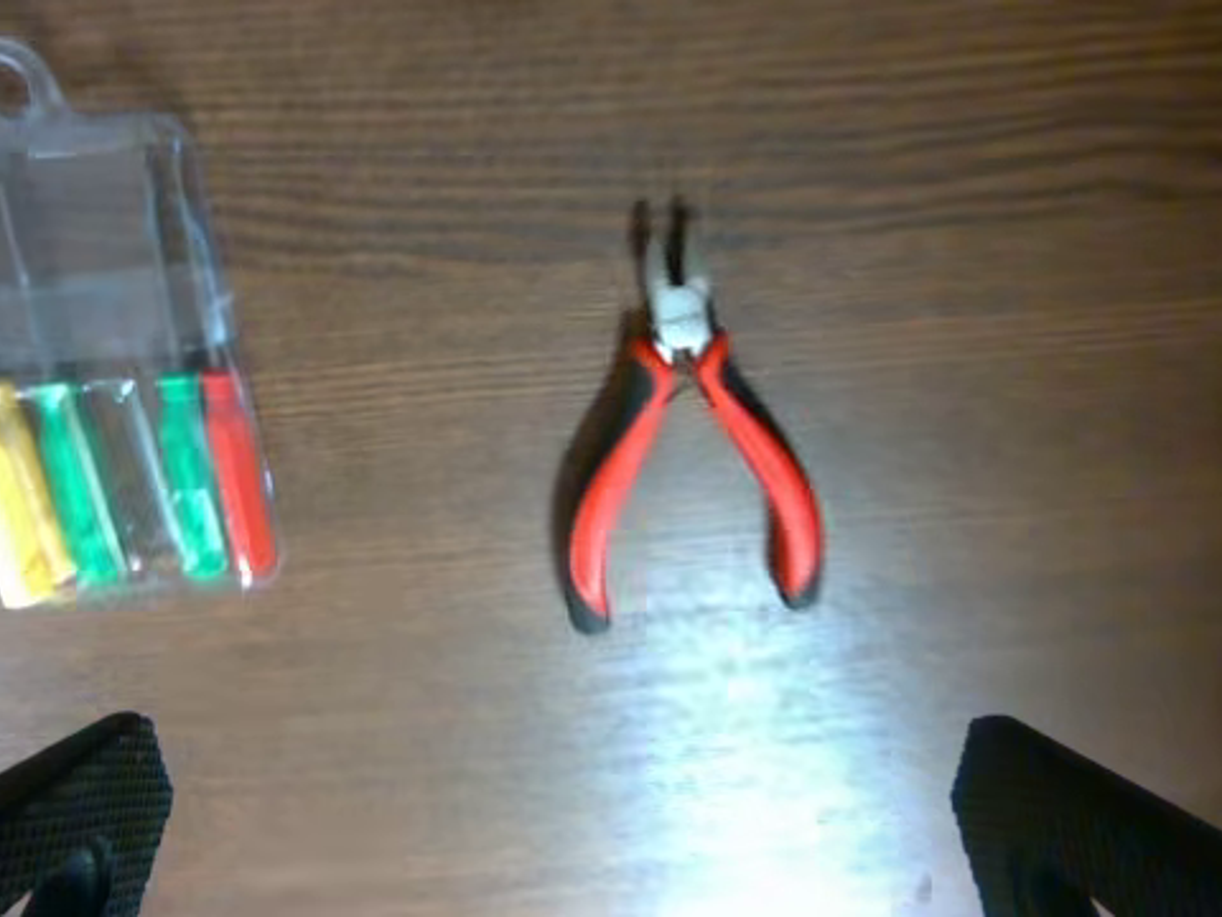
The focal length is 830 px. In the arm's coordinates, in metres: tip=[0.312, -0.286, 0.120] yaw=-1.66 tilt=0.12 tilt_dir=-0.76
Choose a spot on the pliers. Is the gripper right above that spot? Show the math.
Pliers: pixel (686, 342)
Where the gripper would land: (524, 425)
Offset right in the image: about 0.040 m
Offset up in the image: about 0.023 m
Image right, in the arm's axes = (cos(yaw), sin(yaw)) = (cos(-1.66), sin(-1.66)) = (-0.089, -0.996)
Image up, in the arm's axes = (-sin(yaw), cos(yaw)) = (0.996, -0.089)
Move = offset right * image right + offset up * image up = 0.040 * (-0.089, -0.996) + 0.023 * (0.996, -0.089) = (0.019, -0.042) m
Target = tip + move = (0.312, -0.286) + (0.019, -0.042) = (0.331, -0.328) m
Distance to move = sqrt(0.019^2 + (-0.042)^2) = 0.046 m
Lined up (within 0.02 m)? 0.046 >= 0.02, so no
